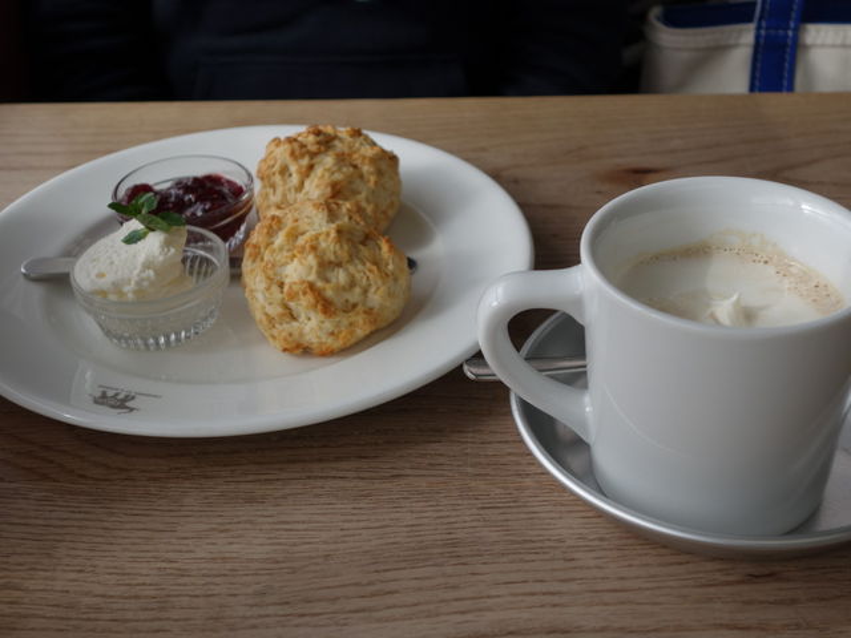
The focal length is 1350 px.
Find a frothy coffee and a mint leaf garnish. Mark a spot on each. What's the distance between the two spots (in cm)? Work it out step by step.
Frothy coffee: at (730, 282), depth ≈ 43.2 cm
Mint leaf garnish: at (146, 217), depth ≈ 54.0 cm
Gap across the image ≈ 21.2 cm
Depth gap = 54.0 - 43.2 = 10.8 cm
Straight-line distance = sqrt(gap across the image^2 + depth gap^2) = sqrt(21.2^2 + 10.8^2) = 23.8 cm
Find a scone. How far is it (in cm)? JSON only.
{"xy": [322, 278], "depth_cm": 51.1}
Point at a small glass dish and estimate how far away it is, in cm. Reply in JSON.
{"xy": [166, 309], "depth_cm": 52.0}
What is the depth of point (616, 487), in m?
0.43
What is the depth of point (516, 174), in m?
0.65
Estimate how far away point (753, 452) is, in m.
0.40
